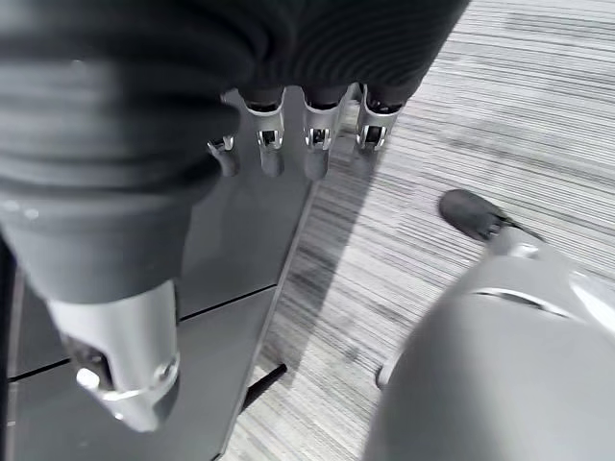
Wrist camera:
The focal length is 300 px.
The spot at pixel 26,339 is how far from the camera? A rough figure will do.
Somewhere near 9 inches.
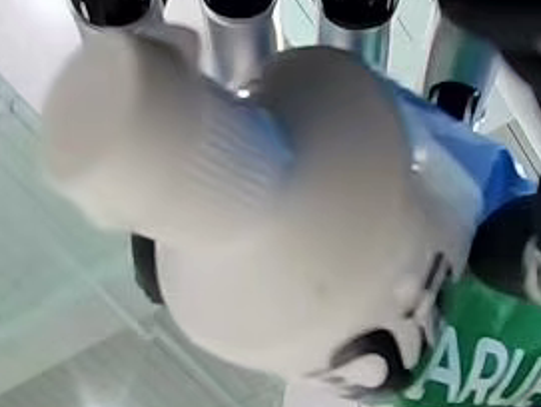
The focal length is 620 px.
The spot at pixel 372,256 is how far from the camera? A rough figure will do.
Somewhere near 4 inches.
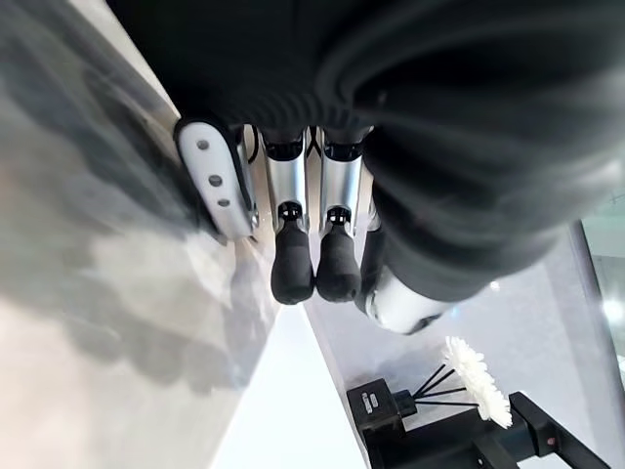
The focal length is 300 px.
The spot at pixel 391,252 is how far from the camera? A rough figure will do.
Somewhere near 4 inches.
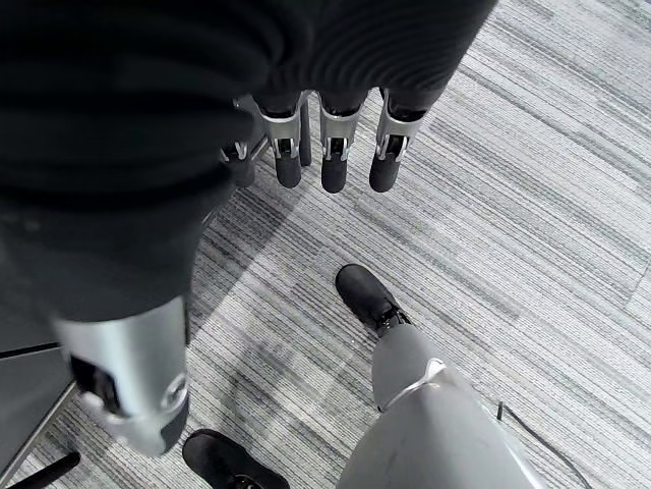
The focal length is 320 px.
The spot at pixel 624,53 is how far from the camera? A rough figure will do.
Somewhere near 23 inches.
